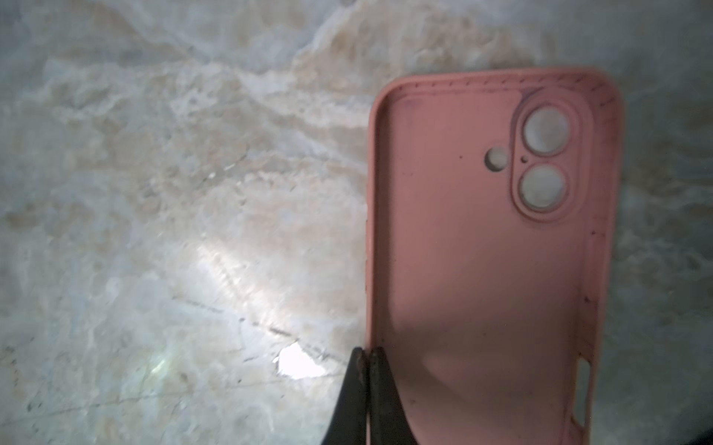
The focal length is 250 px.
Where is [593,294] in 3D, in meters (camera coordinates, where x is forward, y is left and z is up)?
(0.079, -0.071, -0.022)

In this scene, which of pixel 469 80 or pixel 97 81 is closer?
pixel 469 80

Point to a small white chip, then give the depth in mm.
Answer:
(297, 363), 105 mm

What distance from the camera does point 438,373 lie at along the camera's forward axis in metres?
0.091

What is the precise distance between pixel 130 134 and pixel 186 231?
43 mm

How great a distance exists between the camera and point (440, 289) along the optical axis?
87 mm

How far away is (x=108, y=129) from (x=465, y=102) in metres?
0.139

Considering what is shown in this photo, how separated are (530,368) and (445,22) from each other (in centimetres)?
11.3

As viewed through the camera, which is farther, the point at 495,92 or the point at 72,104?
the point at 72,104

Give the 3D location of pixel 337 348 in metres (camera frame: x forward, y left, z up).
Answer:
(0.102, 0.012, -0.049)

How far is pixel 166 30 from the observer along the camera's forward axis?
0.314ft

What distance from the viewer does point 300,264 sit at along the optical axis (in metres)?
0.100

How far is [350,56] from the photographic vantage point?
0.090m

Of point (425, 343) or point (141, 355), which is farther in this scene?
point (141, 355)

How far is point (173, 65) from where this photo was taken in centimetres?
9.7

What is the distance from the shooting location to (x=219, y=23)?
9.3cm

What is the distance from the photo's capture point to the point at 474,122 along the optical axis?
0.263ft
